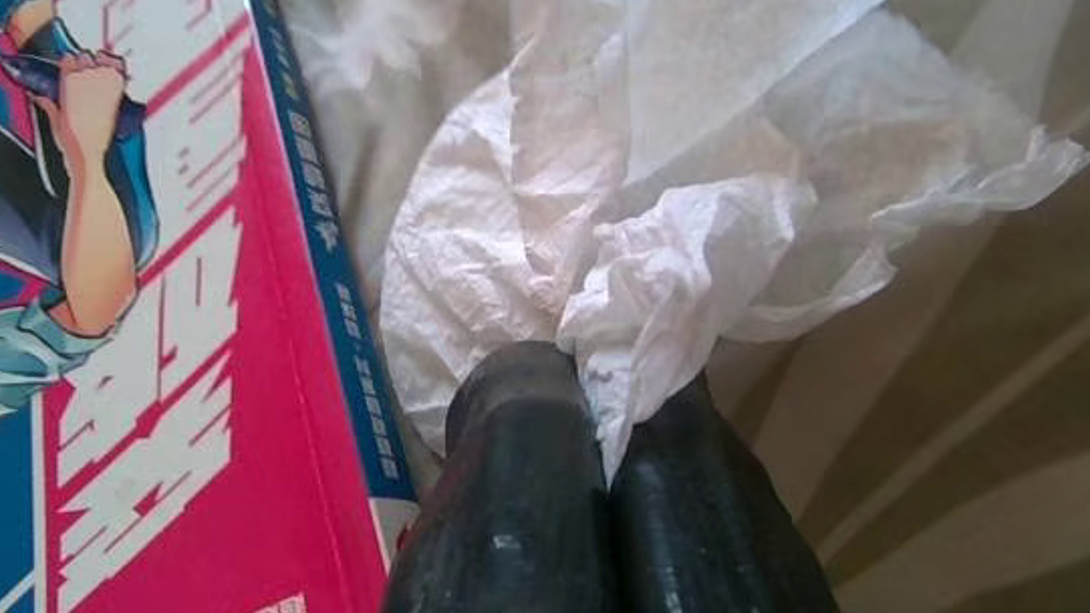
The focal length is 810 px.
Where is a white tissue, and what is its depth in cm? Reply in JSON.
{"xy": [708, 146], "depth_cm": 9.4}
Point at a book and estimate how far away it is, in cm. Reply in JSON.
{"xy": [170, 499], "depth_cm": 11.2}
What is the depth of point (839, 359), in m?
0.096
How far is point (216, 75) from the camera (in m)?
0.135
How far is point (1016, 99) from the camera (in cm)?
9.4
